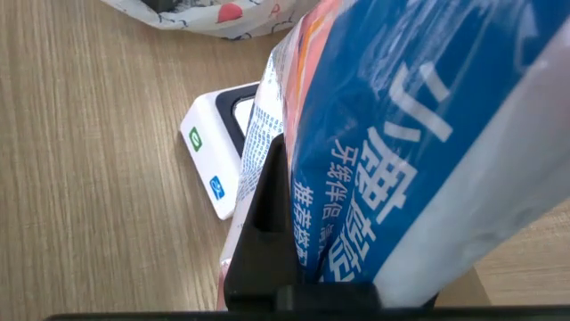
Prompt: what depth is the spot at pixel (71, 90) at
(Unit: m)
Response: I'd estimate 0.22 metres.

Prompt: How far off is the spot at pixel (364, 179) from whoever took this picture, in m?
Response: I'd estimate 0.06 metres.

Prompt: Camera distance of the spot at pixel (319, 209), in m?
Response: That's 0.07 metres.

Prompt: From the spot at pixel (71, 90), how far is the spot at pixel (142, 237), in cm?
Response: 13 centimetres or so.

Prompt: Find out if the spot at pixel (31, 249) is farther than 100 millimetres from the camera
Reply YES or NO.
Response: YES

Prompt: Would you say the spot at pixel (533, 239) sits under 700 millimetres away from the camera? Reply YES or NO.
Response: YES

